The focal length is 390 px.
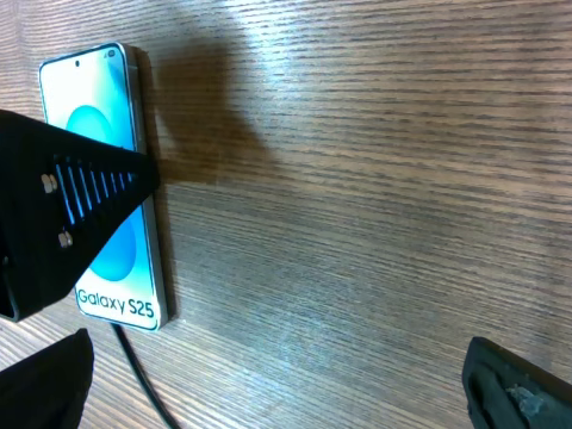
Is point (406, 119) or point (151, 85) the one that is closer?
point (406, 119)

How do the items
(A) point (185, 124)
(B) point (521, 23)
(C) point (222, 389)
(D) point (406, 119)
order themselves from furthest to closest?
(C) point (222, 389) → (A) point (185, 124) → (D) point (406, 119) → (B) point (521, 23)

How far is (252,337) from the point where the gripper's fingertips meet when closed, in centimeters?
8.9

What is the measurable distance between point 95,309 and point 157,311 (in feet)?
0.166

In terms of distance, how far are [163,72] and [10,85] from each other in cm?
14.0

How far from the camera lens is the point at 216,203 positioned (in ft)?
0.574

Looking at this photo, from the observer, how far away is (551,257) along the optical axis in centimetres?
11.5

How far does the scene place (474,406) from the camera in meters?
0.091

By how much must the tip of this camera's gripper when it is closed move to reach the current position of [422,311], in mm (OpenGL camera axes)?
(50, 0, -42)

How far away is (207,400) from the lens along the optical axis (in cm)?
20.4

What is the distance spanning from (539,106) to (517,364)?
0.238 ft

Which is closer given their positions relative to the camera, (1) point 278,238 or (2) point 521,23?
(2) point 521,23

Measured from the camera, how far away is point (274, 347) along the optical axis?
0.174 m

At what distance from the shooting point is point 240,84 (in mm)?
157

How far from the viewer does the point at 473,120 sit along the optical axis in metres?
0.118

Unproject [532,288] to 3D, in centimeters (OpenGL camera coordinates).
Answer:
(7.5, -2.3, -11.9)

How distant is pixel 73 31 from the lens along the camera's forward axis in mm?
203

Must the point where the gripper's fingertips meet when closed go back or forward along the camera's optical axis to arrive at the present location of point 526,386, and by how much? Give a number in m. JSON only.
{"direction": "back", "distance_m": 0.022}

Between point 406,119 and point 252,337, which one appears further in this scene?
point 252,337

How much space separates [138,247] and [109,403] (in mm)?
133

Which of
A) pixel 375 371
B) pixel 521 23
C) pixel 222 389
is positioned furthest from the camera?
pixel 222 389

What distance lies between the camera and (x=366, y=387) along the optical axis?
15.5 cm

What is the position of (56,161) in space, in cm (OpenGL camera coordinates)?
(-8.3, 1.9, -13.6)

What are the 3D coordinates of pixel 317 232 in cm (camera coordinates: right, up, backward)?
(1.2, -0.7, -15.2)

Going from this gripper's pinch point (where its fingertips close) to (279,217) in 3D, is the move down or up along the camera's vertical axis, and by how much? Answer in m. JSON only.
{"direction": "up", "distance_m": 0.033}

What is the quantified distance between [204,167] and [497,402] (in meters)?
0.137
